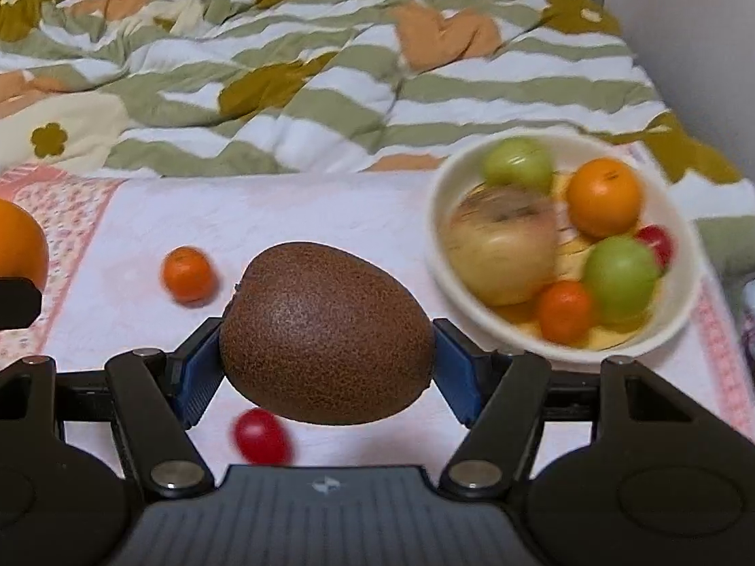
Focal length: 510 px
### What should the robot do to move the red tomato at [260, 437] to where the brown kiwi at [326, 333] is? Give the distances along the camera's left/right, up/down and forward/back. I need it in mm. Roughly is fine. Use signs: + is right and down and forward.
(+32, -87, -122)

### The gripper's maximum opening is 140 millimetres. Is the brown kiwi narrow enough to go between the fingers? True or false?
True.

